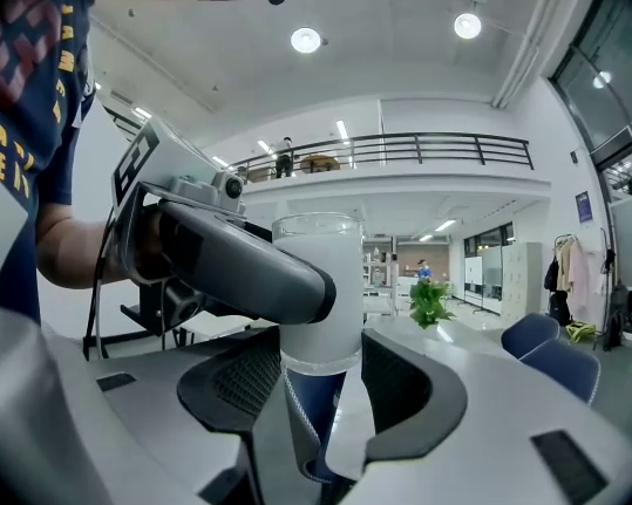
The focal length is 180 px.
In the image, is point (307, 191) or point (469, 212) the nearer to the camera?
point (307, 191)

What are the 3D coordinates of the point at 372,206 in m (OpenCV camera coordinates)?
(1.350, -1.090, 4.015)

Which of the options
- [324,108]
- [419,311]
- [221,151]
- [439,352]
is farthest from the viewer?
[221,151]

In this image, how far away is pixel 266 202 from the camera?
350.4 centimetres

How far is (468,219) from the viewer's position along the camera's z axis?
4.205m

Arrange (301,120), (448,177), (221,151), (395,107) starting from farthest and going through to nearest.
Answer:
(221,151) > (301,120) > (395,107) > (448,177)

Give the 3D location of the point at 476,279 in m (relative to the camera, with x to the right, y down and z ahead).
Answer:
(4.909, 0.908, 4.264)

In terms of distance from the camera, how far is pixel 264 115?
394.5 centimetres

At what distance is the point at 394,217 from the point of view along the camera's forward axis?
183.14 inches

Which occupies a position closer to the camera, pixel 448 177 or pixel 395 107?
pixel 448 177

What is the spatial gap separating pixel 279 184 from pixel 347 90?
2.802 m

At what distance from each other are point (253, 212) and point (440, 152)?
455.9 cm

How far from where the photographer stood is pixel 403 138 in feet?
9.420

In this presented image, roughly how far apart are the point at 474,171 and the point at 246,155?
23.790 ft

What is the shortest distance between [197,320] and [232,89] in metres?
5.709

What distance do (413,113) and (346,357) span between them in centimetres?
471.1

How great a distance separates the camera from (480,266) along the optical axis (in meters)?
4.096

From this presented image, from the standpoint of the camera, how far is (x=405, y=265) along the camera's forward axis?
6.057 meters

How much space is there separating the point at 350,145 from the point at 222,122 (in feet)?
13.687

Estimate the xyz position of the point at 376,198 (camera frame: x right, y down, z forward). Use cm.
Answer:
(115.9, -101.9, 314.3)

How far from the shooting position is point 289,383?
0.423m

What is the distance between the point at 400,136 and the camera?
287.3cm

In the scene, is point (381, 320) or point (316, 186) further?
point (316, 186)
